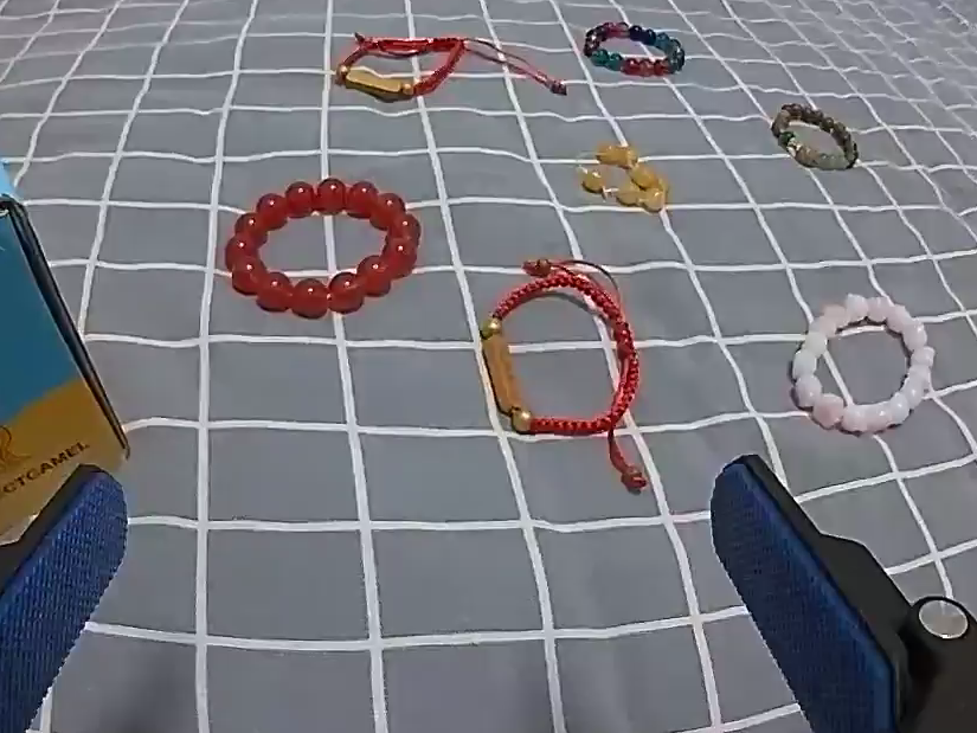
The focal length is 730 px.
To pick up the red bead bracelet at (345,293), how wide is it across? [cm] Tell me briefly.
Looks like 8.0 cm.
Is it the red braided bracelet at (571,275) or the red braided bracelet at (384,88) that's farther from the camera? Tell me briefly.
The red braided bracelet at (384,88), by depth.
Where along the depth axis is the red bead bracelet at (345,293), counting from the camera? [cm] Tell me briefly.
Roughly 27.0 cm.
